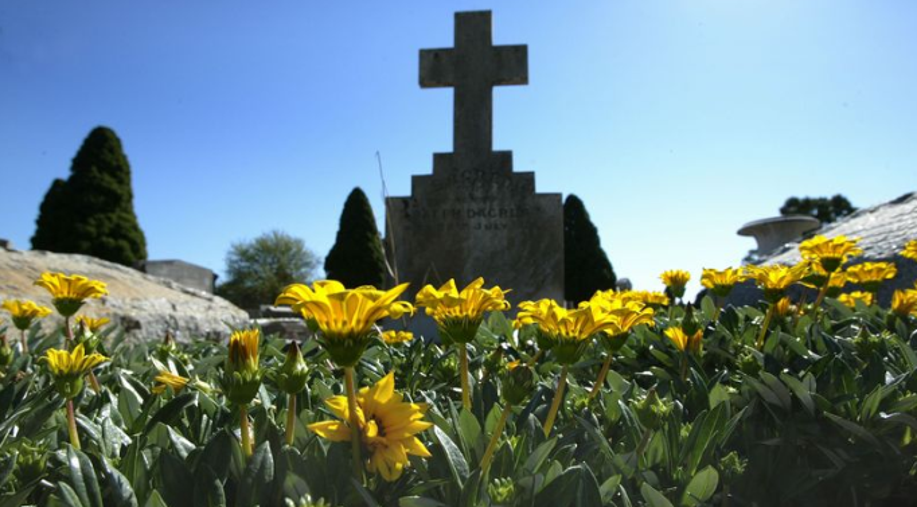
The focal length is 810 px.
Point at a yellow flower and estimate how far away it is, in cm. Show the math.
Pixel: (344, 315)
Edge pixels: (277, 303), (412, 312)
Size in the image = √((412 - 277)² + (312 - 303)²) = 135 px
Physical size ≈ 7.3 cm
Distance from the camera = focal length × physical size / size in the image = 810 × 7.3 / 135 = 43.8 cm
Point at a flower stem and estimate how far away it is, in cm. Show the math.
Pixel: (354, 422)
Edge pixels: (347, 366), (359, 480)
Size in the image = √((359 - 347)² + (480 - 366)²) = 115 px
Physical size ≈ 6.4 cm
Distance from the camera = focal length × physical size / size in the image = 810 × 6.4 / 115 = 45.1 cm
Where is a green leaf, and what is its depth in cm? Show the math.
Pixel: (452, 456)
Edge pixels: (437, 426), (464, 482)
Size in the image = √((464 - 437)² + (482 - 426)²) = 62 px
Physical size ≈ 3.5 cm
Distance from the camera = focal length × physical size / size in the image = 810 × 3.5 / 62 = 45.7 cm
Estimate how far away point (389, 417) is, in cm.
45.5
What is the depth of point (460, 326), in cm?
49.9
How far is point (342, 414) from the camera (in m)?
0.458
